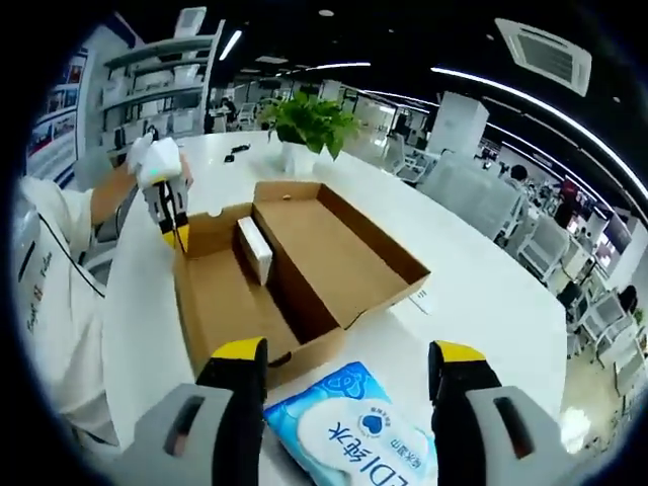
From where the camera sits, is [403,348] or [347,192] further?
[347,192]

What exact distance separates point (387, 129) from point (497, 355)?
5.300 metres

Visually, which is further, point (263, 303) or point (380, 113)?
point (380, 113)

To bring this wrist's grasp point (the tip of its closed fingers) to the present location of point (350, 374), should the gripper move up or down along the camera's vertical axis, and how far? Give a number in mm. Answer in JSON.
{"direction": "down", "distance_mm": 50}

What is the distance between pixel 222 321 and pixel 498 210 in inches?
40.42

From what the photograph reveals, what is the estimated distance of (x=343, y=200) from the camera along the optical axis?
0.412 metres

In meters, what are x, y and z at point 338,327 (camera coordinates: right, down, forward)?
(-0.002, 0.085, 0.214)

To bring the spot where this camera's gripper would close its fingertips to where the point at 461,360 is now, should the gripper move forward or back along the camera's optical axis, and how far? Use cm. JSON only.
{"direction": "back", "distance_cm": 5.3}

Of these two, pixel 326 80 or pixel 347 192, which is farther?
pixel 326 80

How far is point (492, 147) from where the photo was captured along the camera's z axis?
3798 mm

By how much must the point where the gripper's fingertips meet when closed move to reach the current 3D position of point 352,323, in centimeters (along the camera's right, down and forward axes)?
(0.1, 2.2, 8.0)

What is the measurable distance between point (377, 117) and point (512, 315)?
5.298 metres

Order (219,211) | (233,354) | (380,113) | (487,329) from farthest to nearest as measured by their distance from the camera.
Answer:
(380,113), (219,211), (487,329), (233,354)

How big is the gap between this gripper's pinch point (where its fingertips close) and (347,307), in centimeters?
11.4

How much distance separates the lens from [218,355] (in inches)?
3.15

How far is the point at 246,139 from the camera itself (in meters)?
1.225

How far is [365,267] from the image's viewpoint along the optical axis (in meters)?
0.318

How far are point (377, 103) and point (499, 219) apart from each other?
194.36 inches

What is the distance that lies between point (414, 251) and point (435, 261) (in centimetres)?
6.4

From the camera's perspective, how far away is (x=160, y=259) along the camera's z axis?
0.318 metres

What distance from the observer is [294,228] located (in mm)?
343

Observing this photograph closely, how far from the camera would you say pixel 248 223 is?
0.362m

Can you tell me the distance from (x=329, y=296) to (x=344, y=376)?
0.347 feet

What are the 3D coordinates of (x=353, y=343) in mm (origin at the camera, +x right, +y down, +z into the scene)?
(19, 145, 298)

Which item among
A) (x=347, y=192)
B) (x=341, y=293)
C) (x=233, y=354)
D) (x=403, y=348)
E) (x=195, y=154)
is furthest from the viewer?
(x=195, y=154)

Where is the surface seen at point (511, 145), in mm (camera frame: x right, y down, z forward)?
(4067, -2430, 3422)

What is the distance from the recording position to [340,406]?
12.0 centimetres
